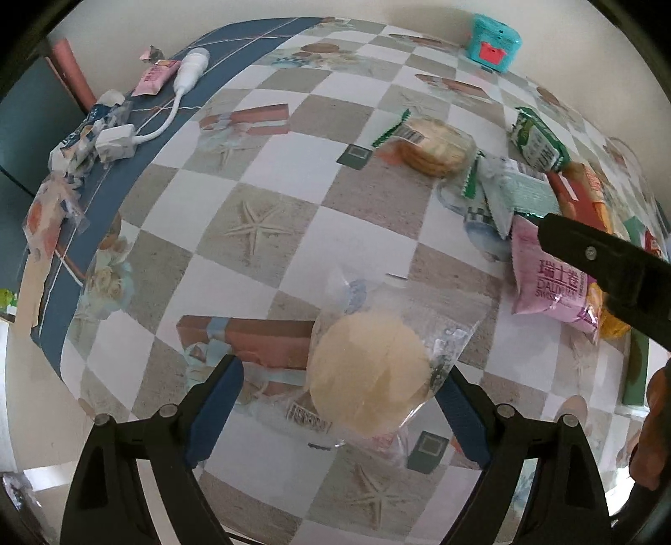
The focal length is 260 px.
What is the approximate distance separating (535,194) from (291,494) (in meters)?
0.25

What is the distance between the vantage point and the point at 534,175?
0.462ft

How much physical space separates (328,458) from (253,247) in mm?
131

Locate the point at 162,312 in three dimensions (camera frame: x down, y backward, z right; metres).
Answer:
(0.015, -0.142, -0.113)

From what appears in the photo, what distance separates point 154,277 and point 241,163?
0.350 ft

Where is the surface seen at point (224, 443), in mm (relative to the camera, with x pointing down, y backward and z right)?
(90, -120, -64)

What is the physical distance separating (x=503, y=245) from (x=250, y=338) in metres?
0.18

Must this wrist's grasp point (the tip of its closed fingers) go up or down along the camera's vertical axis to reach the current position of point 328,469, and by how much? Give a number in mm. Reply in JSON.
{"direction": "down", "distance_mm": 65}

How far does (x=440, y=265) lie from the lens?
0.488ft

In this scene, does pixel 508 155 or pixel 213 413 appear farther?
pixel 508 155

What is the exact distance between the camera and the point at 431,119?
16.0cm

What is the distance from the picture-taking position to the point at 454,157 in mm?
149

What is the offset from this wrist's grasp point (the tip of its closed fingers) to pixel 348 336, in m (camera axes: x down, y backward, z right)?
(-0.016, 0.031, 0.006)

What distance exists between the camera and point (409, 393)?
8.9 cm

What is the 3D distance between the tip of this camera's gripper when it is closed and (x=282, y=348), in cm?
2.9

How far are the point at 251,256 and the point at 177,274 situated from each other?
0.180ft

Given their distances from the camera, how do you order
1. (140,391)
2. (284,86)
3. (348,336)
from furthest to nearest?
(284,86) > (140,391) > (348,336)

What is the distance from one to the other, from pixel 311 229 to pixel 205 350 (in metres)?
0.10

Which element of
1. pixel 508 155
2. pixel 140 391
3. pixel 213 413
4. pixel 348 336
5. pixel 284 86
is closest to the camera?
pixel 213 413

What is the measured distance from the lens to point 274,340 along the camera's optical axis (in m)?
0.14

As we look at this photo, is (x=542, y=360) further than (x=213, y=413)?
Yes

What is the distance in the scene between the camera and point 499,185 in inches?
5.67

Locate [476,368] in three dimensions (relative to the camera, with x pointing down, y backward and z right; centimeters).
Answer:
(4.7, -13.1, 8.4)

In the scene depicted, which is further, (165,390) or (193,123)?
(193,123)

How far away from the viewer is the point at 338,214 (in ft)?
0.52

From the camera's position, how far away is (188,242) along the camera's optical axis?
0.15 meters

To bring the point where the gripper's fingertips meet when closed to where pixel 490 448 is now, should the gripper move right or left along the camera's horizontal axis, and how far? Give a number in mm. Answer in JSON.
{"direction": "right", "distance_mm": 47}
